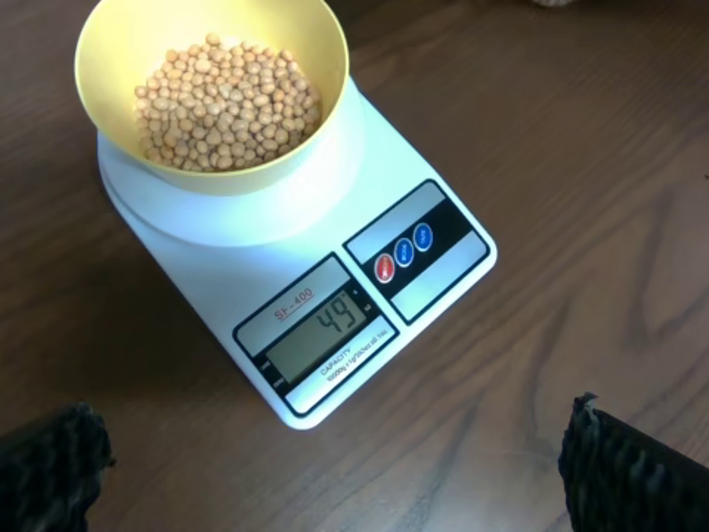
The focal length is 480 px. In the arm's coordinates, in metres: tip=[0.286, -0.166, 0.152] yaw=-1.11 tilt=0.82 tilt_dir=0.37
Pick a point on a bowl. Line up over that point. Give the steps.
Bowl: at (99, 74)
Where the gripper would land: (306, 443)
Offset right in the image ≈ -0.100 m
Offset up in the image ≈ 0.154 m
Image right, in the arm's axes = (cos(yaw), sin(yaw)) = (cos(-1.11), sin(-1.11)) = (0.445, -0.896)
Image up, in the arm's axes = (-sin(yaw), cos(yaw)) = (0.896, 0.445)
Move = offset right × image right + offset up × image up = -0.100 × (0.445, -0.896) + 0.154 × (0.896, 0.445) = (0.093, 0.158) m
New position = tip + move = (0.286, -0.166) + (0.093, 0.158) = (0.379, -0.008) m
Distance to move = √(0.093² + 0.158²) = 0.183 m
Lined up to begin with (within 0.02 m)? 0.183 ≥ 0.02, so no
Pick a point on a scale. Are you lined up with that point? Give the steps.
Scale: at (455, 222)
Where the gripper would land: (306, 443)
Offset right in the image ≈ 0.080 m
Offset up in the image ≈ 0.118 m
Image right, in the arm's axes = (cos(yaw), sin(yaw)) = (cos(-1.11), sin(-1.11)) = (0.445, -0.896)
Image up, in the arm's axes = (-sin(yaw), cos(yaw)) = (0.896, 0.445)
Move = offset right × image right + offset up × image up = 0.080 × (0.445, -0.896) + 0.118 × (0.896, 0.445) = (0.141, -0.019) m
New position = tip + move = (0.286, -0.166) + (0.141, -0.019) = (0.427, -0.185) m
Distance to move = √(0.141² + (-0.019)²) = 0.142 m
Lined up (within 0.02 m)? 0.142 ≥ 0.02, so no
